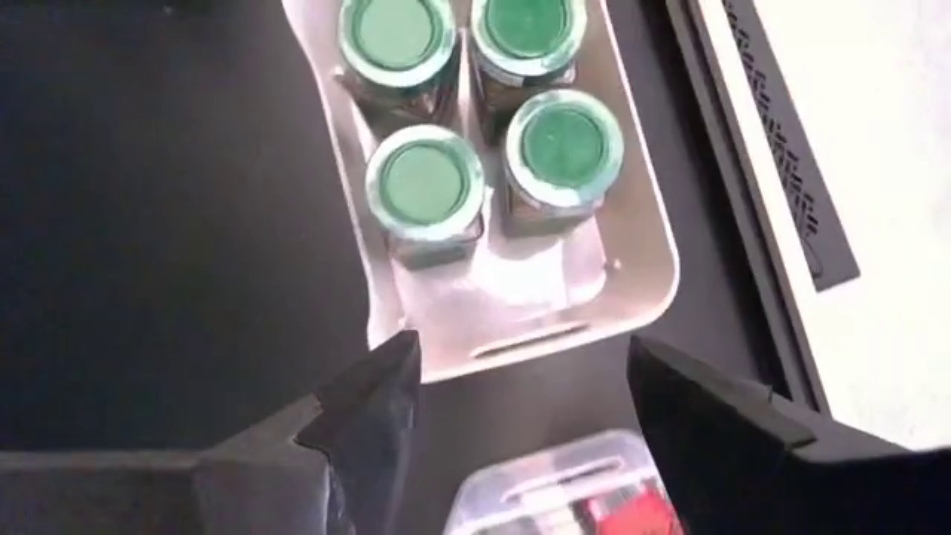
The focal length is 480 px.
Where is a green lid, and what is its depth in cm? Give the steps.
Location: (397, 31)
Edges: (339, 43), (453, 43)
Apparent size = 453 - 339 = 114 px
Actual size ≈ 4.5 cm
Depth = focal length * actual size / apparent size = 480 * 4.5 / 114 = 18.9 cm
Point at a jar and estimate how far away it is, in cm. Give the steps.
Location: (424, 168)
Edges: (371, 208), (484, 181)
Apparent size = sqrt((484 - 371)^2 + (208 - 181)^2) = 116 px
Actual size ≈ 4.4 cm
Depth = focal length * actual size / apparent size = 480 * 4.4 / 116 = 18.2 cm
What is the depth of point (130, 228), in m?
0.281
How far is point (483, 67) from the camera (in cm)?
19.1
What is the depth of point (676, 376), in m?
0.082
